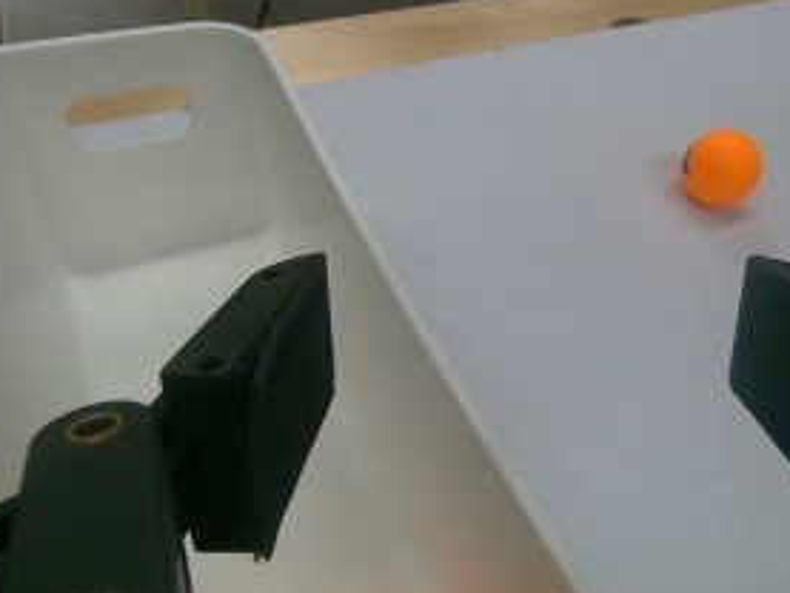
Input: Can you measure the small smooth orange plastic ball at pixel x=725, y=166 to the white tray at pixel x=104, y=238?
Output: Approx. 11.5 in
